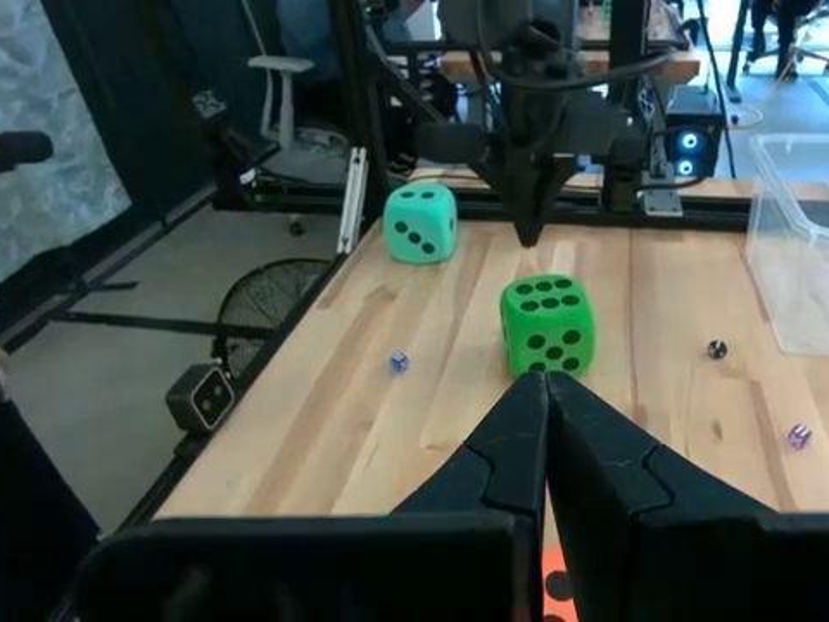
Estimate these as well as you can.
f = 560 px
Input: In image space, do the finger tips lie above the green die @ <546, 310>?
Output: no
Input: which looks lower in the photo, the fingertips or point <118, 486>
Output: point <118, 486>
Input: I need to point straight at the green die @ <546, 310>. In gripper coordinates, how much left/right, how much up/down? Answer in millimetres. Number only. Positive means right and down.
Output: 31, 129
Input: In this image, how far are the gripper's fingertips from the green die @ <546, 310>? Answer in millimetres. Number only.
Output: 405
